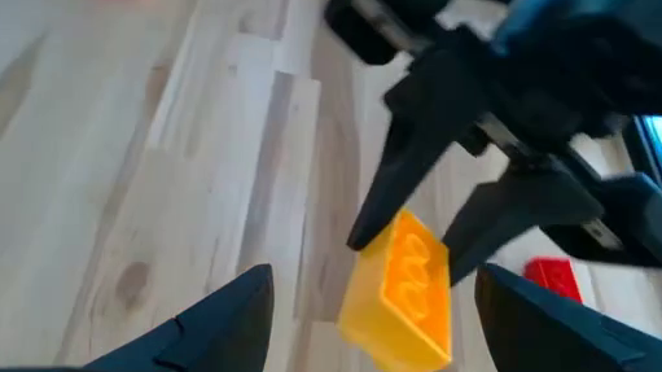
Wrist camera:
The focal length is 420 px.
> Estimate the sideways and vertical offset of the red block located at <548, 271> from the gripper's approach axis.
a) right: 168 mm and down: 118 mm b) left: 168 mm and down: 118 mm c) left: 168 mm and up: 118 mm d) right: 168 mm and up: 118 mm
a
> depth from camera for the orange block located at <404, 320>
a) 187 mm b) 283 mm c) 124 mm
c
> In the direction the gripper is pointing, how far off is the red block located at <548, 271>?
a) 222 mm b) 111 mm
a
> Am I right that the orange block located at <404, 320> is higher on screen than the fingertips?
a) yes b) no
b
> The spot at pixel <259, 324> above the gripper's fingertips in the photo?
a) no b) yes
a
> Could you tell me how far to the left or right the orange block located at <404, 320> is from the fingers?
Right: 9 mm.
